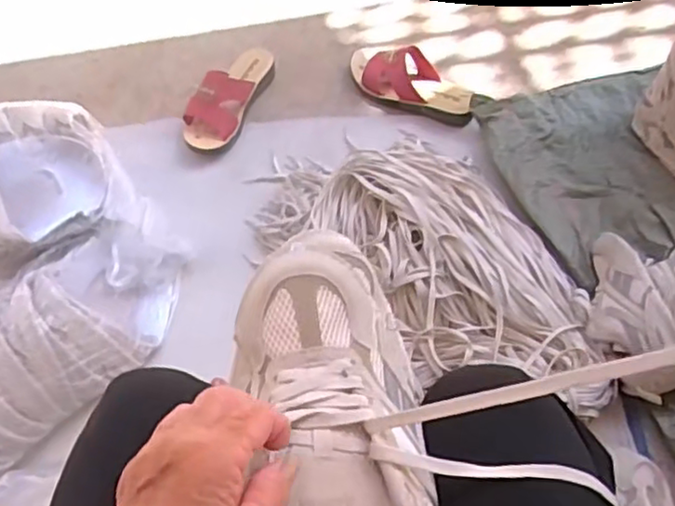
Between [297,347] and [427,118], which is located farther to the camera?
[427,118]

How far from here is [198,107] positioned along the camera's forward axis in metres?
1.08

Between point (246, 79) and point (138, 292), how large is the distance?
43.7 centimetres

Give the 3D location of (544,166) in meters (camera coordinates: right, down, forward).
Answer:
(0.319, -0.134, 1.025)

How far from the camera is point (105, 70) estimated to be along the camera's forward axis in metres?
1.21

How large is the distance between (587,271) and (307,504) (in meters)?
0.68

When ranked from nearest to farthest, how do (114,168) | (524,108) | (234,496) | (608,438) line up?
(234,496), (608,438), (114,168), (524,108)

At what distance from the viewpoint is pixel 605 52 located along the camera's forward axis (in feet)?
3.92

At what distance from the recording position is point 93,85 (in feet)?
3.92

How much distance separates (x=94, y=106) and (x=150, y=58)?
14.2 centimetres

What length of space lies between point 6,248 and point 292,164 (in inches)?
17.34

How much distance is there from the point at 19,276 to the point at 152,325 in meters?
0.18

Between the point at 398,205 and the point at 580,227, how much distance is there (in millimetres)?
285

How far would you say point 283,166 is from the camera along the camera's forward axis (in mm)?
1055

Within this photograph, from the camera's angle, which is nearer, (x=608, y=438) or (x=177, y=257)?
(x=608, y=438)

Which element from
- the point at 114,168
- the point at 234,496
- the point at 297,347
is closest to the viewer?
the point at 234,496

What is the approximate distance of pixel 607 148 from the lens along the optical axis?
42.09 inches

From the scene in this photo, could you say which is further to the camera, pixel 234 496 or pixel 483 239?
pixel 483 239

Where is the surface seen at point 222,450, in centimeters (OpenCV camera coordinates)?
(-5.1, 8.8, 29.7)

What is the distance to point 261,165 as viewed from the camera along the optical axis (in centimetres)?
105.5

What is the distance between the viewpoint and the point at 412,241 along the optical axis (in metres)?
0.85

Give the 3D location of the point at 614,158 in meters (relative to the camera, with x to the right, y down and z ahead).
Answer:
(0.440, -0.150, 1.056)

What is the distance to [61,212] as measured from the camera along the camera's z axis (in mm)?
858
